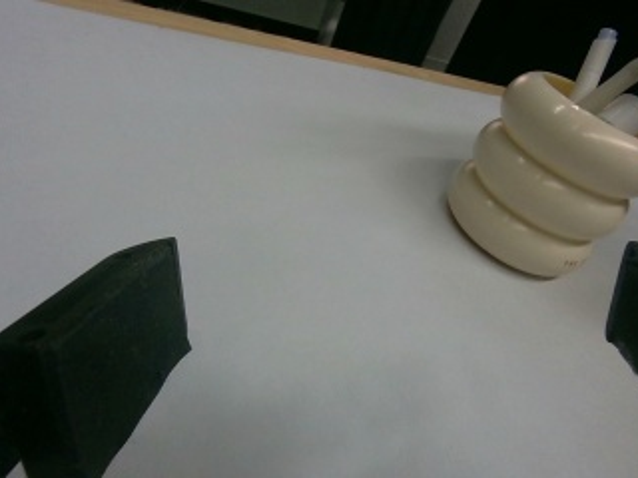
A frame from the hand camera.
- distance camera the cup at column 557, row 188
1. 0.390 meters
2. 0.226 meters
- 2
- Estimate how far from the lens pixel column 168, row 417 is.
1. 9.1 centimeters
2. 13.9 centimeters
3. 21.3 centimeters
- 2
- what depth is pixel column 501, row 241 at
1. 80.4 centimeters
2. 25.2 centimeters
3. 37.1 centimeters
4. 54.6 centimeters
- 2
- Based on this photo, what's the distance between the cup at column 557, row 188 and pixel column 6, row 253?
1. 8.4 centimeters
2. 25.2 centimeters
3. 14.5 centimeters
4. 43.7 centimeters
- 2
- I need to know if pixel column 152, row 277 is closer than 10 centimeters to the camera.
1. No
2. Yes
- 2
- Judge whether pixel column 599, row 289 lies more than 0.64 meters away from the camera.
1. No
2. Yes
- 1
